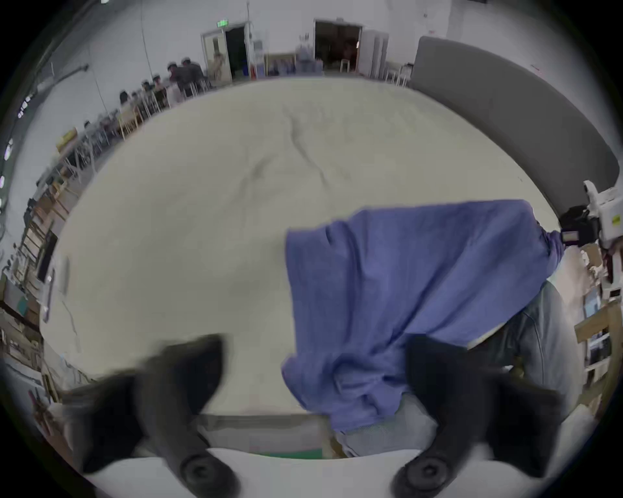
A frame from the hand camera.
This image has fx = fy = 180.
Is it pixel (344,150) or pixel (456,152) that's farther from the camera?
pixel (456,152)
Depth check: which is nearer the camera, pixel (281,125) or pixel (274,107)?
pixel (281,125)
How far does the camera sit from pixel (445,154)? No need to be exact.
33cm
